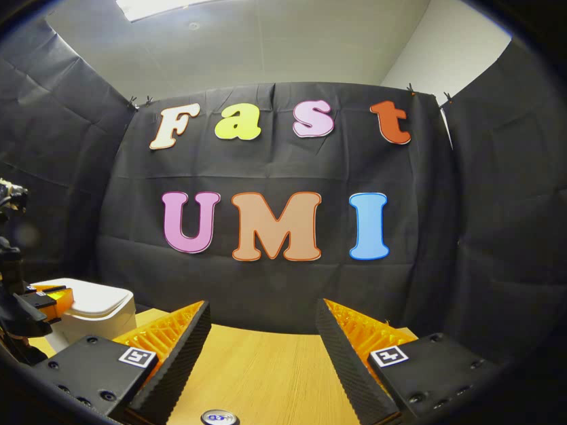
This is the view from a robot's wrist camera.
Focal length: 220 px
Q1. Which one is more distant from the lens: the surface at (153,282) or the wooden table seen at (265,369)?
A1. the surface at (153,282)

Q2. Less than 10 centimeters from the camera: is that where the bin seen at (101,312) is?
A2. no

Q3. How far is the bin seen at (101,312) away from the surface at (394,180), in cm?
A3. 106.6 centimeters

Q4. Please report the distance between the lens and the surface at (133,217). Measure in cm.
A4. 93.4 centimeters

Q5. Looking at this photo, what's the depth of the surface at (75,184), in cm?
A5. 72.8 centimeters

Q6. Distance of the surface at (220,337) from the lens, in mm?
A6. 680 millimeters

